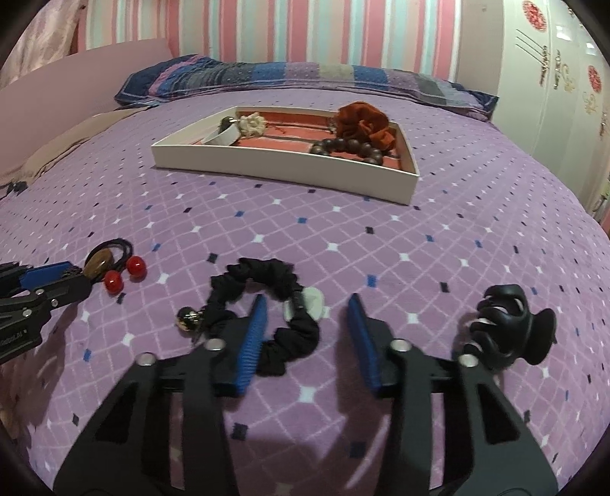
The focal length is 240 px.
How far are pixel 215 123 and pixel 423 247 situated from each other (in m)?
0.400

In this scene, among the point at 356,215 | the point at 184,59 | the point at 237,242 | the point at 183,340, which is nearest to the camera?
the point at 183,340

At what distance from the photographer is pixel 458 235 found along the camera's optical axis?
18.0 centimetres

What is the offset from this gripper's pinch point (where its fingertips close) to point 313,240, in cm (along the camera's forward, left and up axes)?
(3.9, -0.6, 3.8)

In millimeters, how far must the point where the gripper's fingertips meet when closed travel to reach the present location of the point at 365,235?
77

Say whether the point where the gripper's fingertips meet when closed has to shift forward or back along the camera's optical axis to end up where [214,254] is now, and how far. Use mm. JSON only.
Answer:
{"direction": "forward", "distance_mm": 25}

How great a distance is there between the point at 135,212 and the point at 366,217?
22.4 cm

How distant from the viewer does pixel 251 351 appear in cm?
8.0

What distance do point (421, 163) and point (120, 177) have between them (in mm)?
451

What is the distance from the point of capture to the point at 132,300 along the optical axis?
12.1 centimetres

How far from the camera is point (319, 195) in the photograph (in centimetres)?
21.6

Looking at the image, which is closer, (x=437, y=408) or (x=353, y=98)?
(x=437, y=408)

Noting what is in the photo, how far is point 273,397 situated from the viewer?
90 mm

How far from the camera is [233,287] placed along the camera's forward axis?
0.123m

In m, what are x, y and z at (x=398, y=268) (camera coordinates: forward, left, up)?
(0.150, -0.064, -0.017)

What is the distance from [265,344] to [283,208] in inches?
4.81

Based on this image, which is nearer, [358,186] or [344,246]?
[344,246]

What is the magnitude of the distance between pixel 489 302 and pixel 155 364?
0.157 meters

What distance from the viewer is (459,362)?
61mm

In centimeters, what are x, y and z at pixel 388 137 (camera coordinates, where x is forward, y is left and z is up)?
(28.5, -11.6, 14.5)

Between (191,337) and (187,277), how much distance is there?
0.043 m

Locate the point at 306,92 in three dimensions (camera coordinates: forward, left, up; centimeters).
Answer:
(80.1, -0.8, 59.7)

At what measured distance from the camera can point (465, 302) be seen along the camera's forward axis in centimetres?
12.7

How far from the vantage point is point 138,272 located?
0.130m

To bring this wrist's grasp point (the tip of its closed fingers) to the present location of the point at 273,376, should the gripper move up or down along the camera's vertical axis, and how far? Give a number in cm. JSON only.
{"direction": "down", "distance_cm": 2.6}

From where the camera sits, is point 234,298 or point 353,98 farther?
point 353,98

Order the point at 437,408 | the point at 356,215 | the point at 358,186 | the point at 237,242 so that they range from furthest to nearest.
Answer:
1. the point at 358,186
2. the point at 356,215
3. the point at 237,242
4. the point at 437,408
